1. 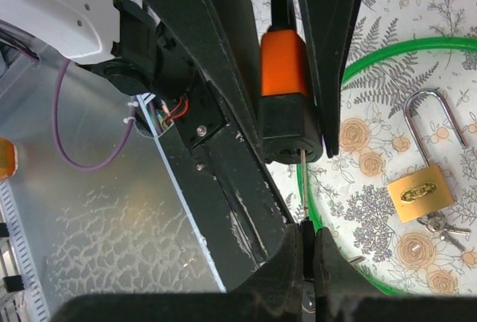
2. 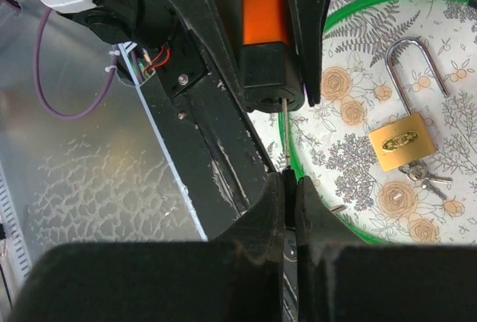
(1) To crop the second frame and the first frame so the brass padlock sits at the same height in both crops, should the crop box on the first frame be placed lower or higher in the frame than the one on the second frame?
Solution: Lower.
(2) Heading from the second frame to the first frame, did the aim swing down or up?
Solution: Up.
